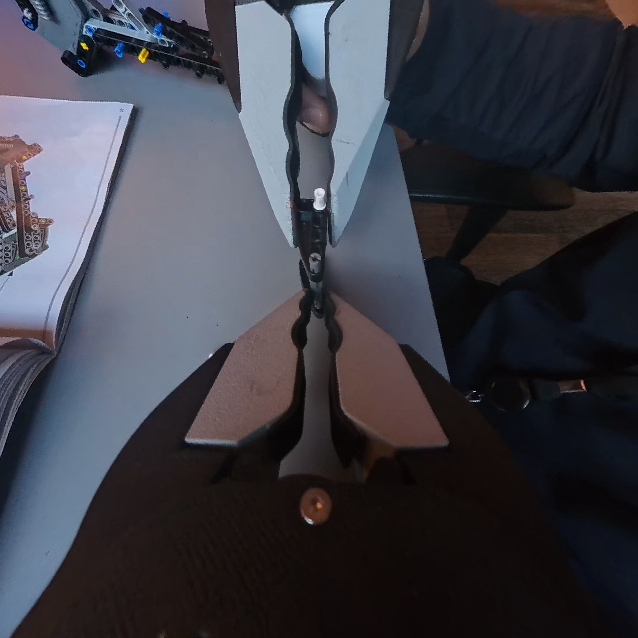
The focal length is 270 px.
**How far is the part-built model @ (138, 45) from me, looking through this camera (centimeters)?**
roughly 20.0 centimeters

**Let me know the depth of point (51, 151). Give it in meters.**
roughly 0.188 meters

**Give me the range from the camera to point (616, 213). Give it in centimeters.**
roughly 129.3 centimeters

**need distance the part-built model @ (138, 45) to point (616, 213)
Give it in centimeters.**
roughly 194.0 centimeters

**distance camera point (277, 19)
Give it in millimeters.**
roughly 114 millimeters

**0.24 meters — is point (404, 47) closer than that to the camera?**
yep

